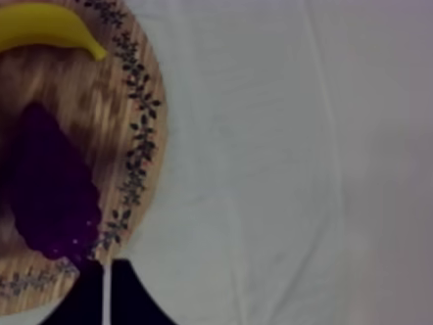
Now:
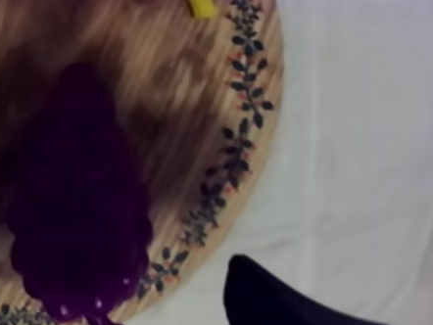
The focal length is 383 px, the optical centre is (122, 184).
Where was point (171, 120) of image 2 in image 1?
[96, 127]
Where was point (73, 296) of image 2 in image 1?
[60, 240]
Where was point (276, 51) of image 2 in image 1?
[154, 67]
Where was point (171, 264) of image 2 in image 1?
[121, 221]
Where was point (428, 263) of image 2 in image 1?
[348, 195]
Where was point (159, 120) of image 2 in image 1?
[88, 129]
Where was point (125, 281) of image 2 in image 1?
[88, 223]
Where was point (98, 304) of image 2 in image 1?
[75, 241]
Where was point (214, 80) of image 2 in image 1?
[116, 96]
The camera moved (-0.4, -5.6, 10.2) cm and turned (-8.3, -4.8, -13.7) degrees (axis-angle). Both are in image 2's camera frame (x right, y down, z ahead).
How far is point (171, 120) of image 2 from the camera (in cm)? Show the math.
In image 1: (96, 127)
Lens distortion: small
Without the rotation = (96, 127) rotated by (8.3, 4.8, 13.7) degrees = (149, 68)
Disparity in y = 68 - 120 = -52 px
Pixels from centre = 68 - 184 = -116 px
Depth = (focal length * move down - pixels from centre * move ahead) / disparity = (383 * (-5.6) - (-116) * 10.2) / (-52) = (-2144.8 - (-1183.2)) / (-52) = -961.6 / (-52) = 18.5 cm
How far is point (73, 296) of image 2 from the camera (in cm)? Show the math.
In image 1: (60, 240)
Lens distortion: too large to triangulate
Depth by eye: about 15.5 cm
